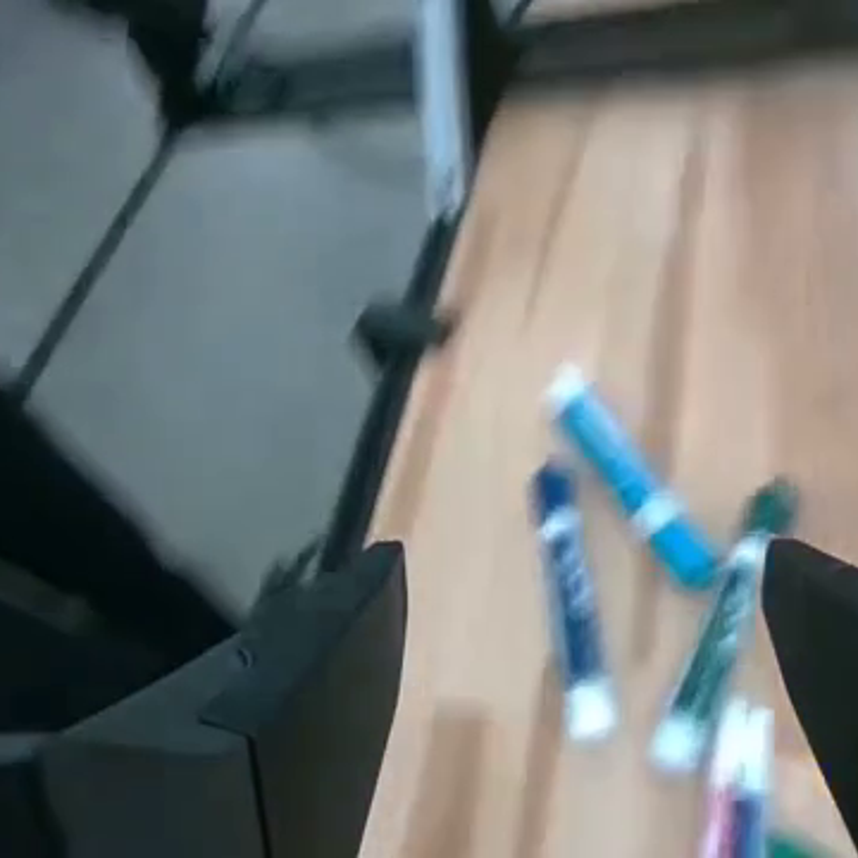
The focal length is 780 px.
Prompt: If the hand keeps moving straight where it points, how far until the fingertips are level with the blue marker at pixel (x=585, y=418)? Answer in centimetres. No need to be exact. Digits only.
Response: 24

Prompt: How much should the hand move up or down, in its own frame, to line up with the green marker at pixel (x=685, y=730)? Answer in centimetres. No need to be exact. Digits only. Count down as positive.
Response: 14

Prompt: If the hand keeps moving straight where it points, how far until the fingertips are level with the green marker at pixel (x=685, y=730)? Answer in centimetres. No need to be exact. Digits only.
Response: 13

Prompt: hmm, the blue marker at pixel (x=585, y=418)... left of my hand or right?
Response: right

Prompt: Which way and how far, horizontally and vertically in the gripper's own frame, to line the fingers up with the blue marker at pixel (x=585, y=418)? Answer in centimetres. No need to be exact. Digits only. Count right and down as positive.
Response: [2, 6]

